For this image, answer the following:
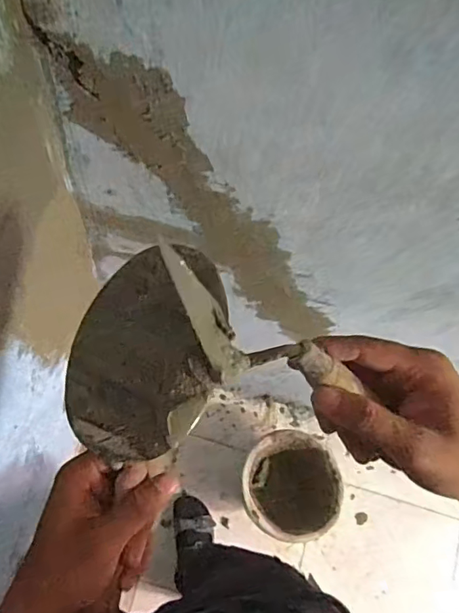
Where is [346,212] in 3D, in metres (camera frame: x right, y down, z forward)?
(0.116, -0.095, 0.560)

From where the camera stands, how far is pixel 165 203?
0.622m

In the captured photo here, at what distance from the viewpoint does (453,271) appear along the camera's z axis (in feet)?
2.069

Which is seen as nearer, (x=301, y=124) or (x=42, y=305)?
(x=301, y=124)

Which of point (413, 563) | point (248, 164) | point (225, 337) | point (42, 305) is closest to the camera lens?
point (225, 337)

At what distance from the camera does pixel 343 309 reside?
78.7 centimetres

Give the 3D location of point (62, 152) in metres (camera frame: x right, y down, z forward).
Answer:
(-0.183, -0.168, 0.558)

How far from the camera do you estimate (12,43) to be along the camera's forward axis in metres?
0.386

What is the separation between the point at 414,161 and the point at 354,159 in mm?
47

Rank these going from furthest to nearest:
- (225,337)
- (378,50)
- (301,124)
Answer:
(301,124) > (378,50) > (225,337)

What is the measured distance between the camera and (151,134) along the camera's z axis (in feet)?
1.654

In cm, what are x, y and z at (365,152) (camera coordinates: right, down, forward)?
(11.3, -13.0, 47.1)

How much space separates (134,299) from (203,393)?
95mm

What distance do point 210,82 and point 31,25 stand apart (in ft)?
0.481

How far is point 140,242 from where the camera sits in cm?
77.2

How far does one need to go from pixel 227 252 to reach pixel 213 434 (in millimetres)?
892

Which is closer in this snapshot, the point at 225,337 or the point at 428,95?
the point at 225,337

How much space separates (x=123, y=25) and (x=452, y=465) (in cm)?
37.7

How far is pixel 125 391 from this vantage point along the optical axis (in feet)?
1.147

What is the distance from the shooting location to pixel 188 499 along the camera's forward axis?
141.3 cm

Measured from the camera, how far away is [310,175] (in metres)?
0.513

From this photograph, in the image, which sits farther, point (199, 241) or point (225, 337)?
point (199, 241)

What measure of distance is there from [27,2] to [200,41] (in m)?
0.132
